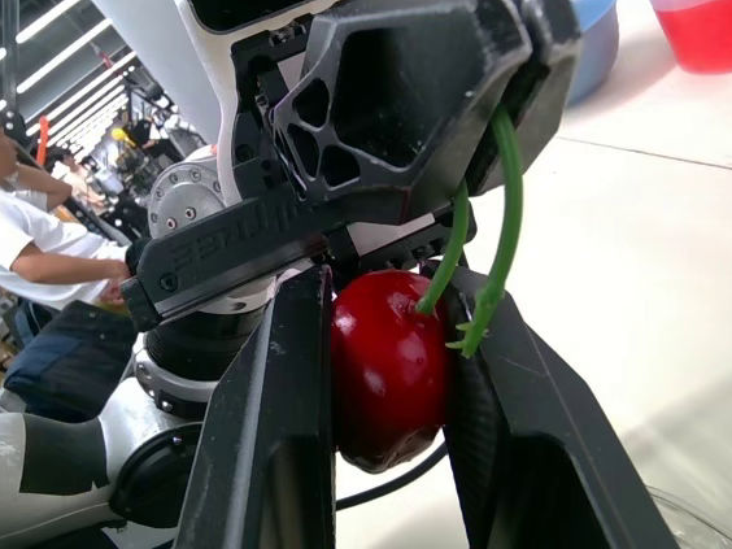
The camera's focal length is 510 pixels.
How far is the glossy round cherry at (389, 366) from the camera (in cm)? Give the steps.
Real span ≈ 2.9 cm
Edge pixels: (389, 270), (389, 467)
Apparent span = 467 - 270 = 197 px
Depth = focal length · real span / apparent span = 510 · 2.9 / 197 = 7.5 cm
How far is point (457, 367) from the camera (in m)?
0.070
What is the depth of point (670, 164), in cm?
41.5
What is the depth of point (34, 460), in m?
0.235
